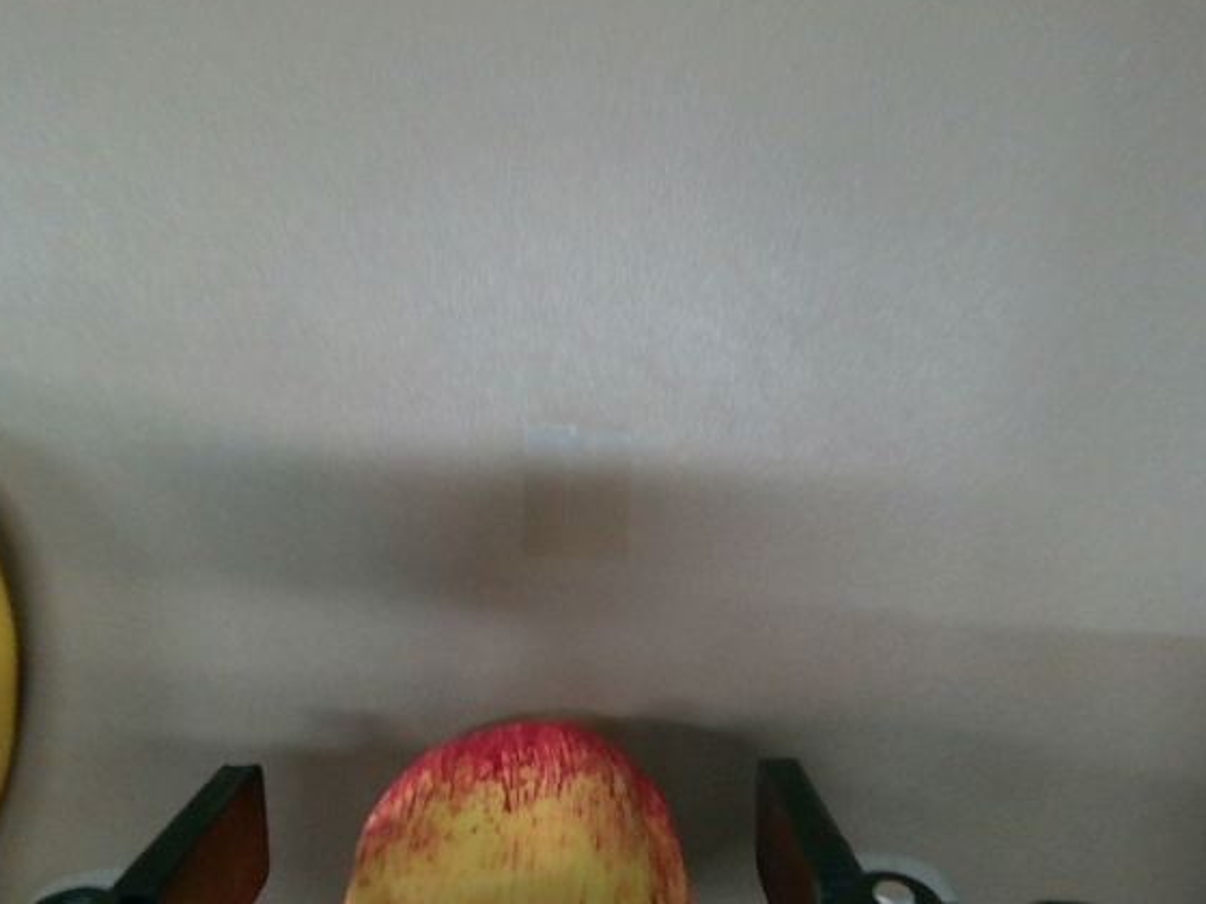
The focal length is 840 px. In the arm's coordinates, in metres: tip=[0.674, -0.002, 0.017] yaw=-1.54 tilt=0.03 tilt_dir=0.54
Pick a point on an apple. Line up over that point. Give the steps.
Apple: pixel (511, 855)
Where the gripper would land: (516, 780)
Error right in the image ~ 0.001 m
Error up in the image ~ -0.002 m
Image right, in the arm's axes = (cos(yaw), sin(yaw)) = (cos(-1.54), sin(-1.54)) = (0.031, -1.000)
Image up, in the arm's axes = (-sin(yaw), cos(yaw)) = (1.000, 0.031)
Move = error right * image right + error up * image up = 0.001 * (0.031, -1.000) + (-0.002) * (1.000, 0.031) = (-0.002, -0.001) m
New position = tip + move = (0.674, -0.002) + (-0.002, -0.001) = (0.672, -0.003) m
Distance to move = sqrt((-0.002)**2 + (-0.001)**2) = 0.002 m
Lined up before moving (within 0.02 m)? 0.002 < 0.02, so yes
